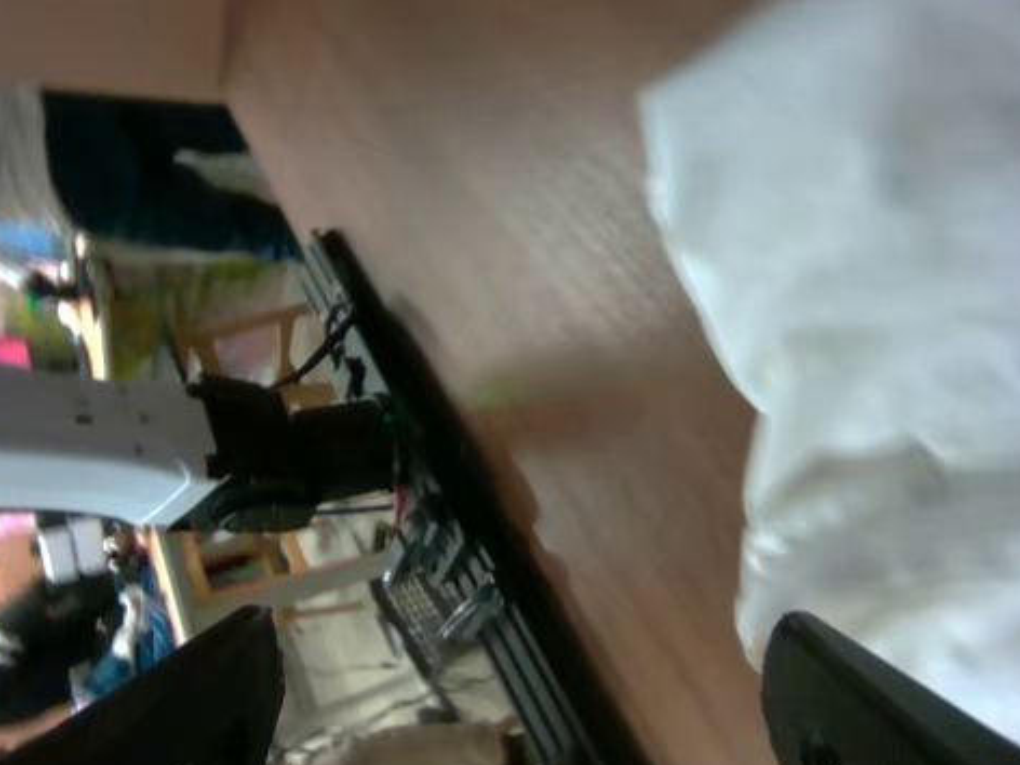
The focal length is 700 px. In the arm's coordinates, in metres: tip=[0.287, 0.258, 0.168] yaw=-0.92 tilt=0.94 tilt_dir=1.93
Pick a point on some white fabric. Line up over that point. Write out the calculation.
White fabric: pixel (934, 160)
Spot straight below the gripper: (1017, 435)
Offset right in the image ≈ -0.031 m
Offset up in the image ≈ 0.079 m
Image right, in the arm's axes = (cos(yaw), sin(yaw)) = (cos(-0.92), sin(-0.92)) = (0.606, -0.796)
Image up, in the arm's axes = (-sin(yaw), cos(yaw)) = (0.796, 0.606)
Move = offset right × image right + offset up × image up = -0.031 × (0.606, -0.796) + 0.079 × (0.796, 0.606) = (0.044, 0.073) m
New position = tip + move = (0.287, 0.258) + (0.044, 0.073) = (0.331, 0.331) m
Length of the move = √(0.044² + 0.073²) = 0.085 m
Already lined up (within 0.02 m)? 0.085 ≥ 0.02, so no
